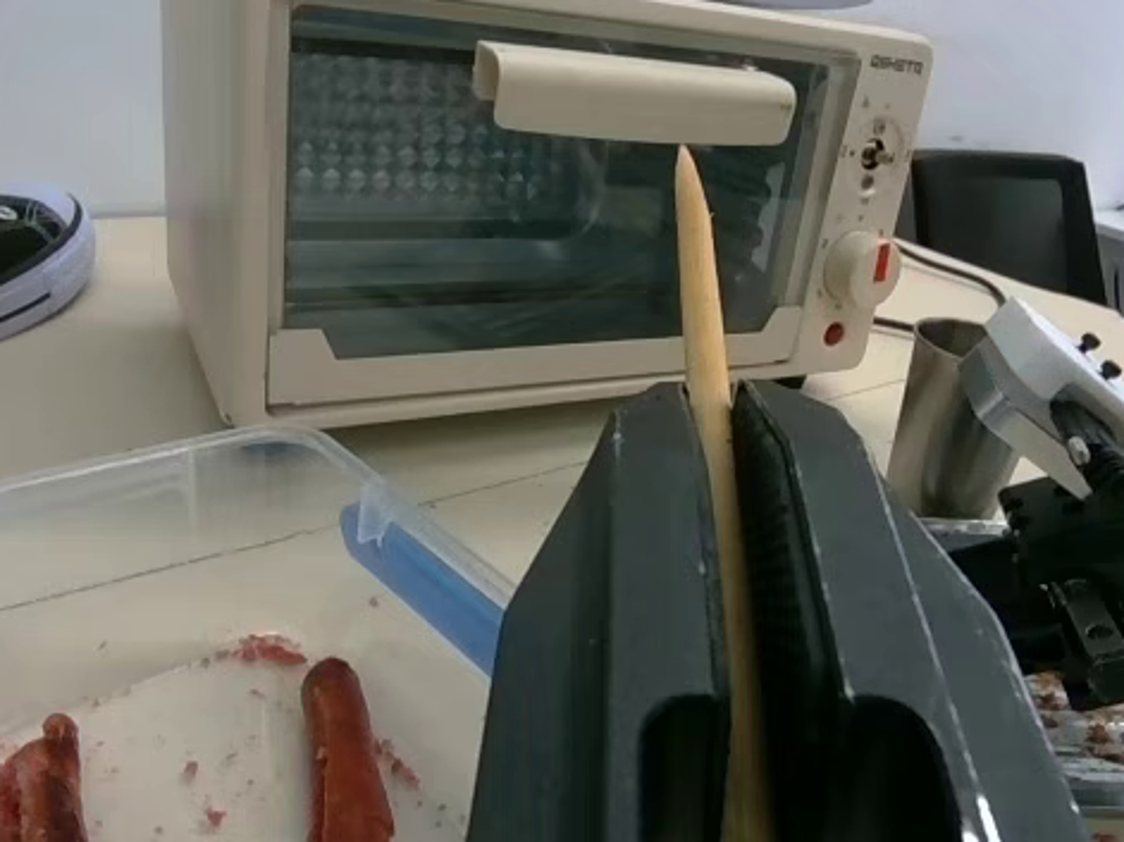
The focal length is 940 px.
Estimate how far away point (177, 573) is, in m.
0.305
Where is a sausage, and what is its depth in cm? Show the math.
Pixel: (351, 812)
Endpoints: (313, 795), (382, 790)
Size in the image = √((382 - 313)² + (795 - 790)²) = 69 px
Real size ≈ 1.7 cm
Distance = focal length × real size / size in the image = 940 × 1.7 / 69 = 23.2 cm
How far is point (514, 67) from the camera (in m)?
0.316
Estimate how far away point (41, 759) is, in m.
0.223
